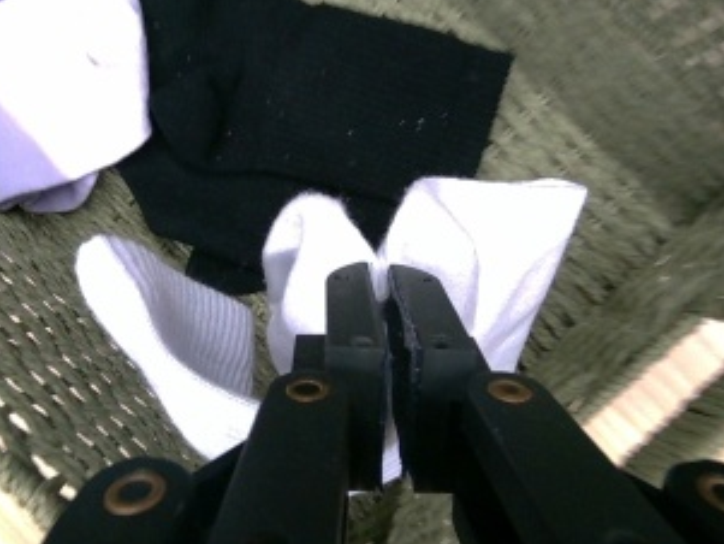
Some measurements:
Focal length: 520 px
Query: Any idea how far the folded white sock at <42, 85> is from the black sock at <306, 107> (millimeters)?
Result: approx. 114 mm
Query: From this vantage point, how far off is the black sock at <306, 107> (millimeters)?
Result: approx. 223 mm
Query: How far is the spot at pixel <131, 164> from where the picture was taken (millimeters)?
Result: approx. 227 mm
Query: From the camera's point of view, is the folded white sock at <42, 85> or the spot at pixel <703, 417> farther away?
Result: the folded white sock at <42, 85>
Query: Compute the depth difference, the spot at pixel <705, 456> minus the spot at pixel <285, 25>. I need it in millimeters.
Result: approx. -91 mm
